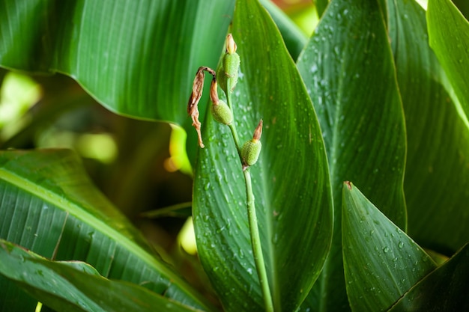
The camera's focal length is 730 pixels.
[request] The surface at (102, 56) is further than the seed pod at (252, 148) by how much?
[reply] 229 mm.
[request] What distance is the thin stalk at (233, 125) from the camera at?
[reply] 534 mm.
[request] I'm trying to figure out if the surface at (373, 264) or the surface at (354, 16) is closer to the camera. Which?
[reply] The surface at (373, 264).
